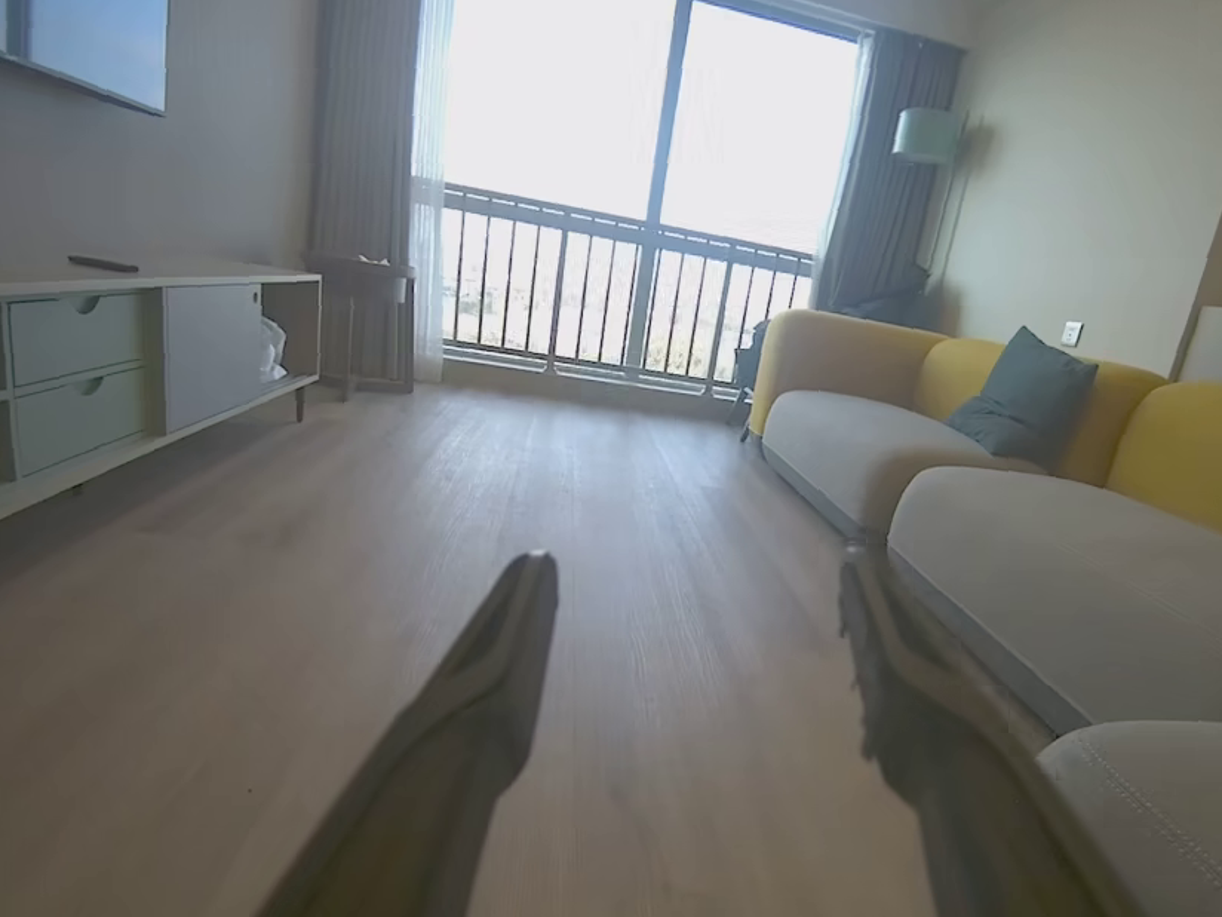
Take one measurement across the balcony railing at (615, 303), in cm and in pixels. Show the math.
True span ≈ 71.6 cm
Endpoints: (603, 368), (632, 220)
Span in the image = sqrt((632 - 603)^2 + (368 - 220)^2) = 151 px
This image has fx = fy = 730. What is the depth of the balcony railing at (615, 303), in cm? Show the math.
Distance from the camera = focal length * true span / span in the image = 730 * 71.6 / 151 = 346.1 cm
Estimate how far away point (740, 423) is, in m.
3.54
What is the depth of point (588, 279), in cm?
348.3
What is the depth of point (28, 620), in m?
1.06
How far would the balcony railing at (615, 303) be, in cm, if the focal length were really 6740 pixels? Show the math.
Distance from the camera = focal length * true span / span in the image = 6740 * 71.6 / 151 = 3195.9 cm
